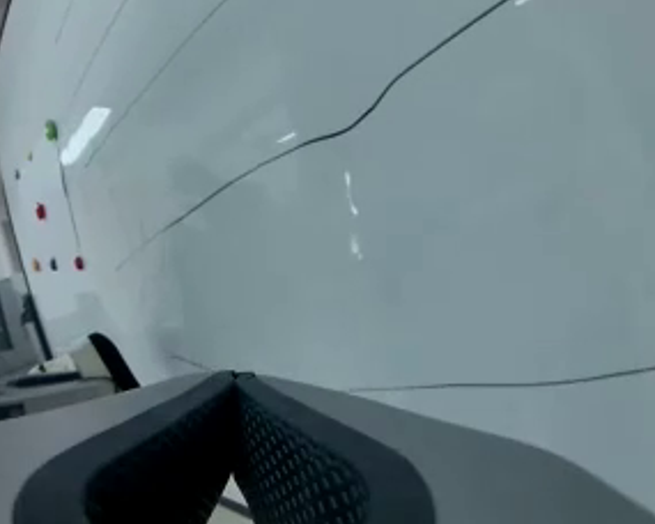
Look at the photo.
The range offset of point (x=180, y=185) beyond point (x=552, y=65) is 128 millimeters.
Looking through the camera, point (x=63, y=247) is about 433 millimeters away.
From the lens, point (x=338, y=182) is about 183 millimeters away.
